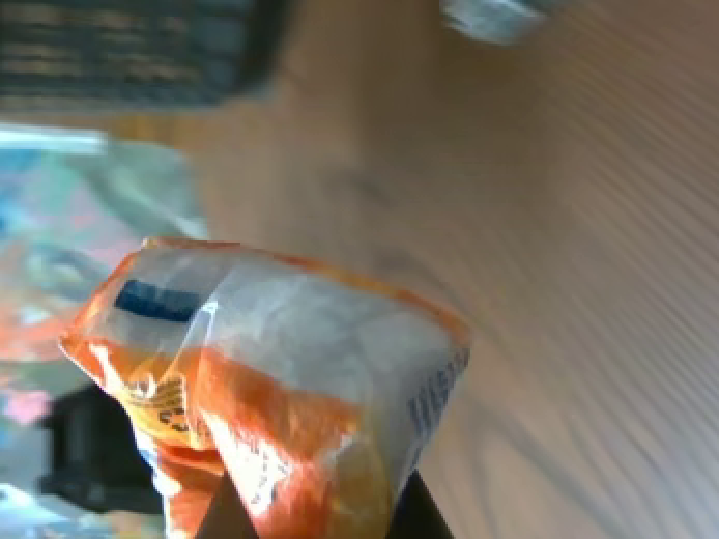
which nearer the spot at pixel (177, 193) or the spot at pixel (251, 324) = spot at pixel (251, 324)
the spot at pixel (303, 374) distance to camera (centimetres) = 7.9
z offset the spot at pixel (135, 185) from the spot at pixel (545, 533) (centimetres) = 67.8
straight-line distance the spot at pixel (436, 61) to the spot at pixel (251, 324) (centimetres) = 28.7
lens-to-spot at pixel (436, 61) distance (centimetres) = 34.5
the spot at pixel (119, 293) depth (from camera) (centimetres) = 10.8
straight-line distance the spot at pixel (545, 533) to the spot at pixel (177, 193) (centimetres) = 81.5
